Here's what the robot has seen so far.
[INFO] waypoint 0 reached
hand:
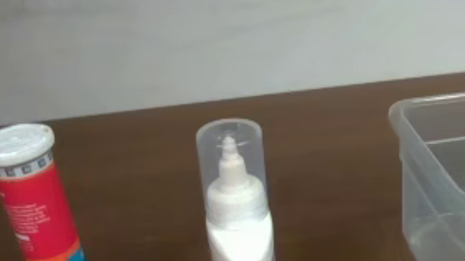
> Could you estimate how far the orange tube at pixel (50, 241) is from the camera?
0.290 m
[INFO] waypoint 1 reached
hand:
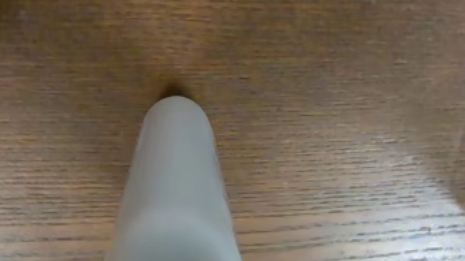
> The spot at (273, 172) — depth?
0.179 m
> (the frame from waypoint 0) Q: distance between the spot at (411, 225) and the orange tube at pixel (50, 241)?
0.226 m
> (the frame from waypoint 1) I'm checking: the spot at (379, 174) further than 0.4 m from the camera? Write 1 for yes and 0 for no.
0
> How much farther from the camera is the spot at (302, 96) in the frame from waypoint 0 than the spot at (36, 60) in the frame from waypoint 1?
0.472 m
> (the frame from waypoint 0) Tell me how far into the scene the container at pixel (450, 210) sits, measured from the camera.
0.252 m
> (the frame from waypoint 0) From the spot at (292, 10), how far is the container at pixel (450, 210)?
0.393 m
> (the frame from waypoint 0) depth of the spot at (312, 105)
0.606 m
